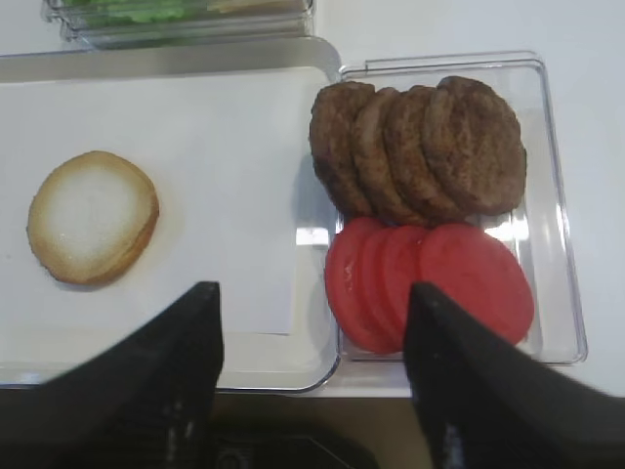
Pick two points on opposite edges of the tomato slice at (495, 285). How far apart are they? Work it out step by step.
True size ≈ 8.2 cm
Endpoints: (428, 237), (534, 313)
Apparent size = √((534 − 428)² + (313 − 237)²) = 130 px
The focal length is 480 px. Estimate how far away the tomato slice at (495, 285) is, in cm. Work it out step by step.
Depth = focal length × true size / apparent size = 480 × 8.2 / 130 = 30.3 cm
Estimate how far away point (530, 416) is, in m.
0.061
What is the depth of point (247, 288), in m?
0.333
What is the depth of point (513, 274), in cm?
30.3
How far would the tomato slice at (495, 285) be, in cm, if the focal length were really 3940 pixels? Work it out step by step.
Depth = focal length × true size / apparent size = 3940 × 8.2 / 130 = 248.5 cm
